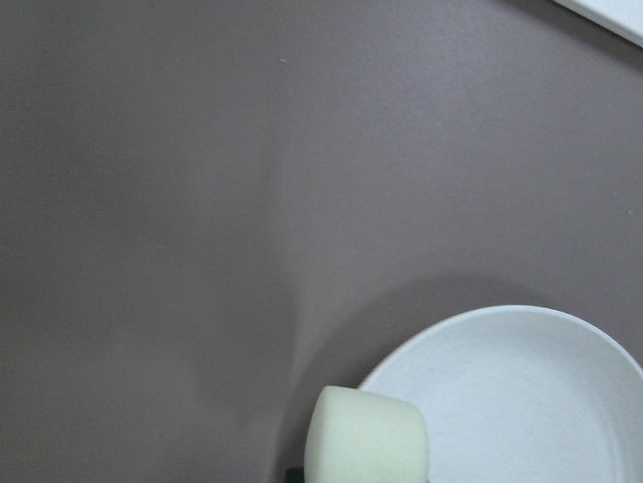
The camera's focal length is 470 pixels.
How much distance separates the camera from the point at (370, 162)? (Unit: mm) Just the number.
243

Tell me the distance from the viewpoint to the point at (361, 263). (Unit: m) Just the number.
0.237

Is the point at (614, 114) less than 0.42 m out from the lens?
yep

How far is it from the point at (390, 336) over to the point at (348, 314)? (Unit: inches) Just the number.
1.0

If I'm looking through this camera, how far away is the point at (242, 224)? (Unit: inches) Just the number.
8.9

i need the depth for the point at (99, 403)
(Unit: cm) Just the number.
20.4

